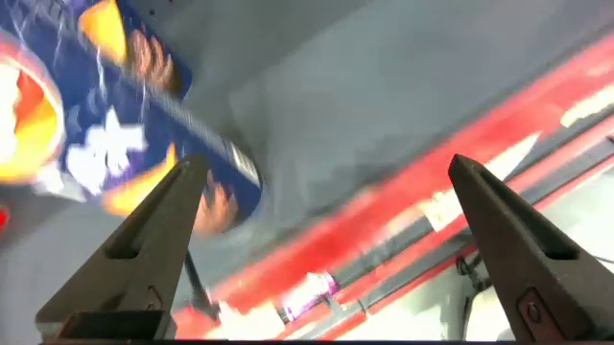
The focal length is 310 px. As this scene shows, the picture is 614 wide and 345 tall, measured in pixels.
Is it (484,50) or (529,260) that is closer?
(529,260)

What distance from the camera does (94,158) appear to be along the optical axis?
114 mm

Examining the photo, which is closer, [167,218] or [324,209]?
[167,218]

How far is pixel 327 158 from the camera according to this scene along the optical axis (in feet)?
0.722

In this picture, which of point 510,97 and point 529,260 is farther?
point 510,97

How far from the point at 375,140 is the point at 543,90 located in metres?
0.110

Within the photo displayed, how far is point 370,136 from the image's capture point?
0.217 meters

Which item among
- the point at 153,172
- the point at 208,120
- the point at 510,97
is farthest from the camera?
the point at 208,120

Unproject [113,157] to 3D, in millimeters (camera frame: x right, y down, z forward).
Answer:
(-72, -7, 118)

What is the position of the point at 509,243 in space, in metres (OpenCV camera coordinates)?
(0.057, 0.019, 0.086)

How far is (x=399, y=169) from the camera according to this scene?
0.203 metres

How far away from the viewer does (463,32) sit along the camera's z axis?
22.9 centimetres

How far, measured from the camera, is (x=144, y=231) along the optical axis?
83 millimetres

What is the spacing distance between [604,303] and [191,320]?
0.214 m

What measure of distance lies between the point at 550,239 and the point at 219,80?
26.7 centimetres

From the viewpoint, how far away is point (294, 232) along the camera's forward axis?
20.5 centimetres

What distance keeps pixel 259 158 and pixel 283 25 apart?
0.446 ft

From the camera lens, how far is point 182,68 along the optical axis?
0.280m

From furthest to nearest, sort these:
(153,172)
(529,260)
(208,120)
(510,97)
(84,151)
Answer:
1. (208,120)
2. (510,97)
3. (153,172)
4. (84,151)
5. (529,260)

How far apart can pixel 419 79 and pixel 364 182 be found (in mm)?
88

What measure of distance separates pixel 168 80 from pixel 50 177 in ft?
0.569

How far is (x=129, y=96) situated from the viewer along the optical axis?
0.355 feet

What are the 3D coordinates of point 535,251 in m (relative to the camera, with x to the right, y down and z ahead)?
(0.058, 0.019, 0.077)
